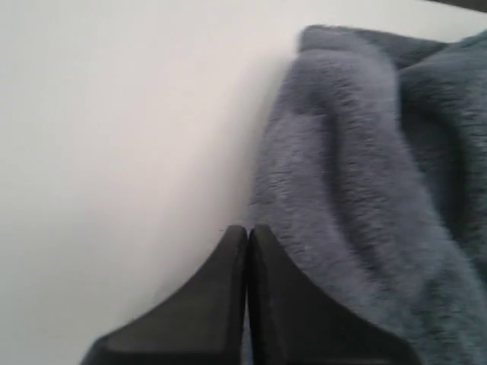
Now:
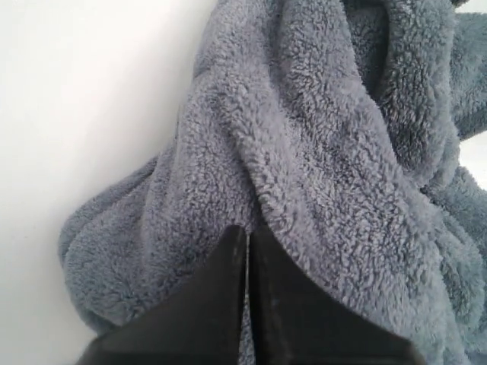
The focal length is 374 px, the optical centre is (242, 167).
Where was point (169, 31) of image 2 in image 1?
[231, 133]
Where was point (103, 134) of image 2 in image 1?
[175, 240]
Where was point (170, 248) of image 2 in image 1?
out of view
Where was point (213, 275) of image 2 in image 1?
on the gripper
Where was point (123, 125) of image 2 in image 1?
[193, 231]
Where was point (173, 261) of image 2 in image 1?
out of view
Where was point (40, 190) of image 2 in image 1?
[121, 298]
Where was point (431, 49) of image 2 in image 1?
out of view
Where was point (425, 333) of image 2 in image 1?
out of view
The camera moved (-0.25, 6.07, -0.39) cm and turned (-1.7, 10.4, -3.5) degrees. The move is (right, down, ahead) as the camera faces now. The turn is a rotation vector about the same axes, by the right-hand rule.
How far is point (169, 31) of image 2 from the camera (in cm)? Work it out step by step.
In image 1: (231, 133)
Lens distortion: small
With the camera's turn undone = (231, 133) rotated by (1.7, -10.4, 3.5) degrees = (164, 118)
Disparity in y = 118 - 31 = 87 px
Pixels from centre = 118 - 167 = -49 px
Depth = (focal length * move down - pixels from centre * move ahead) / disparity = (374 * 6.07 - (-49) * (-0.39)) / 87 = (2270.18 - 19.11) / 87 = 2251.07 / 87 = 25.9 cm
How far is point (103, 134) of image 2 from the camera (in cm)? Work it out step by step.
In image 1: (175, 240)
Lens distortion: small
With the camera's turn undone = (175, 240) rotated by (1.7, -10.4, 3.5) degrees = (98, 225)
Disparity in y = 225 - 134 = 91 px
Pixels from centre = 225 - 167 = 58 px
Depth = (focal length * move down - pixels from centre * move ahead) / disparity = (374 * 6.07 - 58 * (-0.39)) / 91 = (2270.18 - (-22.62)) / 91 = 2292.8 / 91 = 25.2 cm
